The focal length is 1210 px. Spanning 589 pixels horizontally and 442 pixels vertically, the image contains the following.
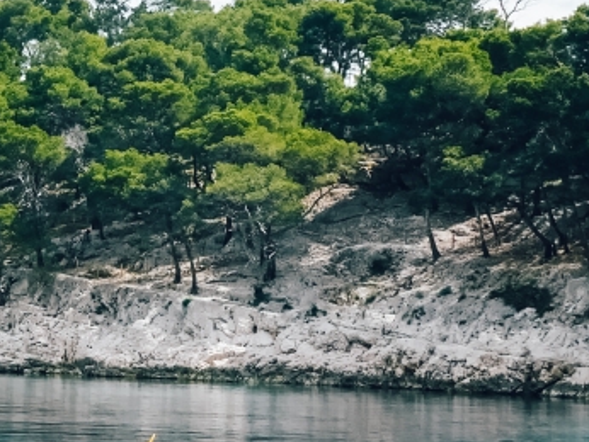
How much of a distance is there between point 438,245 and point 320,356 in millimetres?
10782

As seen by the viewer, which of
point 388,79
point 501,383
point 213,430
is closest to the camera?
point 213,430

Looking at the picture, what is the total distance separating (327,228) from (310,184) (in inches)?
205

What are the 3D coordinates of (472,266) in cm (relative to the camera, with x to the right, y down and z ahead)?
(896, 232, 6204)

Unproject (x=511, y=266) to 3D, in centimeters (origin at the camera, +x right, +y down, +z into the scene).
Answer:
(1071, 228, 6094)

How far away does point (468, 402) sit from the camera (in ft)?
166

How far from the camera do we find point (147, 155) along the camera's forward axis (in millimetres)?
71606

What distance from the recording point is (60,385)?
55735 millimetres

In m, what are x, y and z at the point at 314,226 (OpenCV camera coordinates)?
(1.12, 0.37, 71.11)

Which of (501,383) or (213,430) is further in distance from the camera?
(501,383)

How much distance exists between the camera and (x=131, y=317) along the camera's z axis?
6434 centimetres

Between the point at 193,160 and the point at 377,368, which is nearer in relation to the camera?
the point at 377,368

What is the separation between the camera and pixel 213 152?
66.6 m

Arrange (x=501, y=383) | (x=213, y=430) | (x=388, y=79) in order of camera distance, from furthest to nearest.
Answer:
(x=388, y=79) > (x=501, y=383) > (x=213, y=430)

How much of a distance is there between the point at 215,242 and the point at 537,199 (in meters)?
19.3

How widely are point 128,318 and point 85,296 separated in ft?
11.9

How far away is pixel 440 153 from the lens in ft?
213

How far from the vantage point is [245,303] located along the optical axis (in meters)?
63.7

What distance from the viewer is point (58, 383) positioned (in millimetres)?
57081

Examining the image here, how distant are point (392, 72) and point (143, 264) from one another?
715 inches

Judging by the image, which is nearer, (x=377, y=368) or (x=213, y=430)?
(x=213, y=430)

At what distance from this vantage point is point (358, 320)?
60.4m

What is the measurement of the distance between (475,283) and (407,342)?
5044mm
